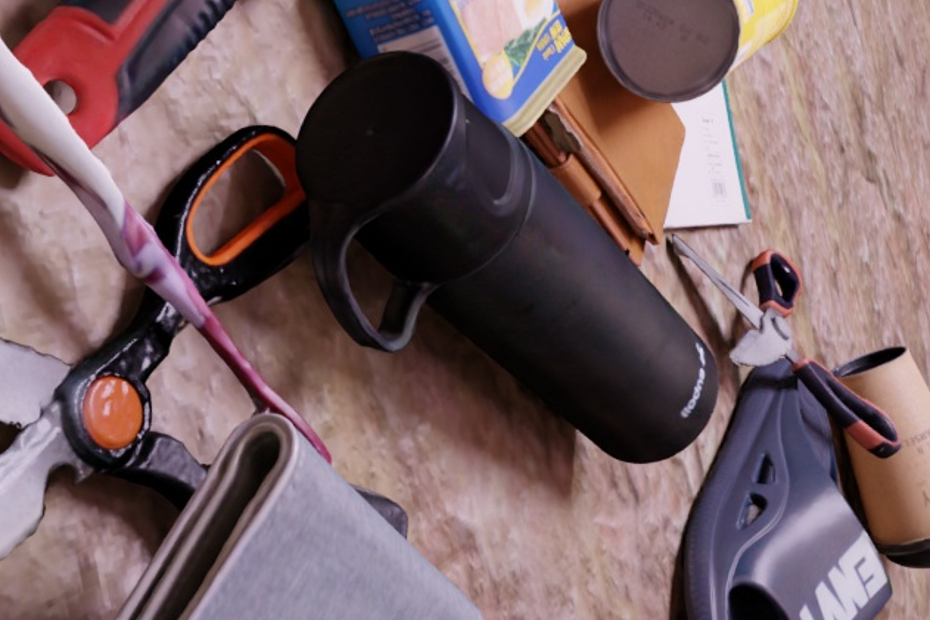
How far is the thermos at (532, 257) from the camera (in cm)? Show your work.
Opposite edges: (330, 81), (674, 457)
Physical size across the view ≈ 19.4 cm
Apparent size = sqrt((674 - 330)^2 + (457 - 81)^2) = 510 px
Focal length ≈ 1350 px
Distance from the camera = focal length * physical size / apparent size = 1350 * 19.4 / 510 = 51.4 cm
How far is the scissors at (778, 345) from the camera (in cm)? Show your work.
Opposite edges: (666, 240), (896, 452)
Physical size across the view ≈ 18.7 cm
Apparent size = sqrt((896 - 666)^2 + (452 - 240)^2) = 313 px
Distance from the camera = focal length * physical size / apparent size = 1350 * 18.7 / 313 = 80.7 cm
